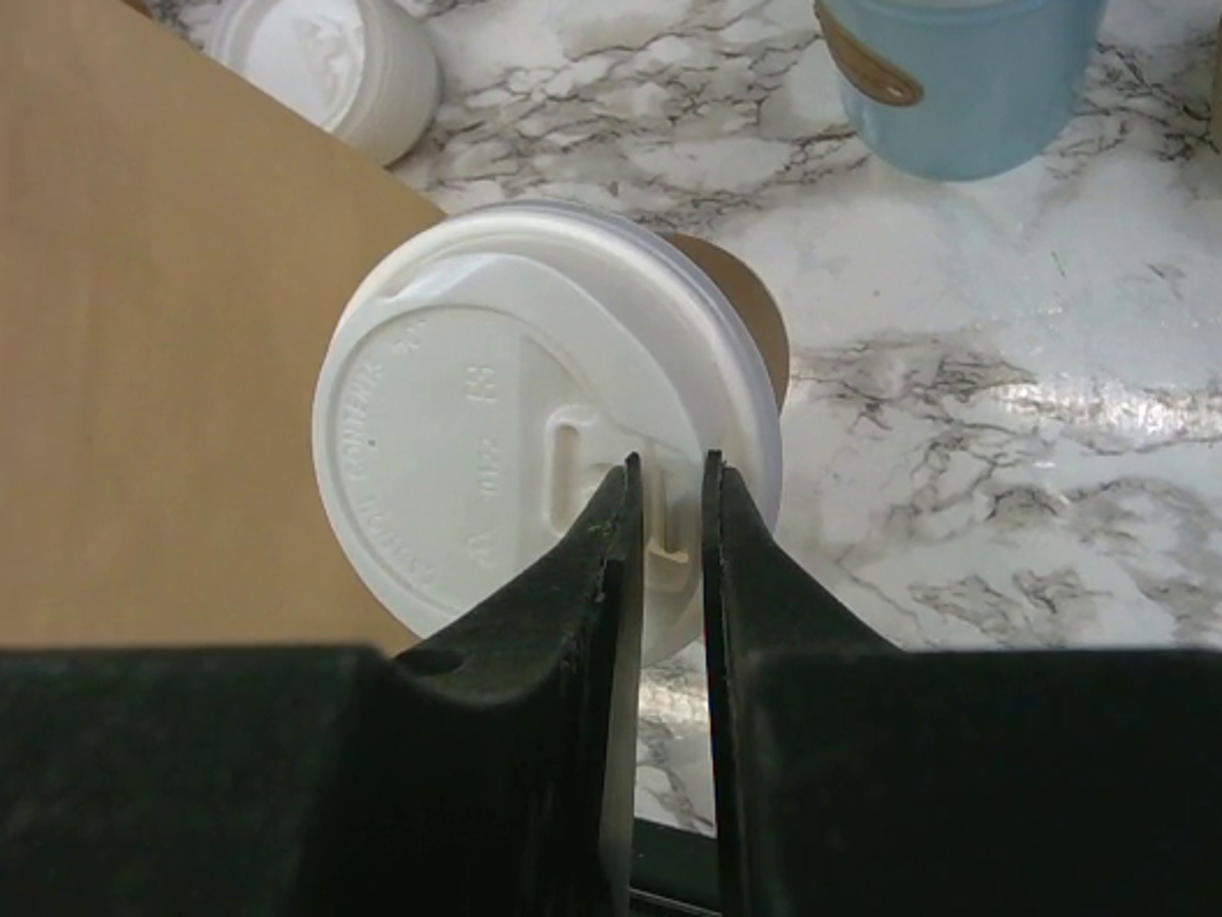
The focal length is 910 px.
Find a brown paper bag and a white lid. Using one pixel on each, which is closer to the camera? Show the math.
Brown paper bag: at (177, 239), depth ≈ 22.9 cm
White lid: at (531, 343), depth ≈ 14.8 cm
Comparison: 14.8 < 22.9
Closer to the camera: white lid
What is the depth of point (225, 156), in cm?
24.3
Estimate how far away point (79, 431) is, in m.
0.20
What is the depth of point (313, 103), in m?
0.43
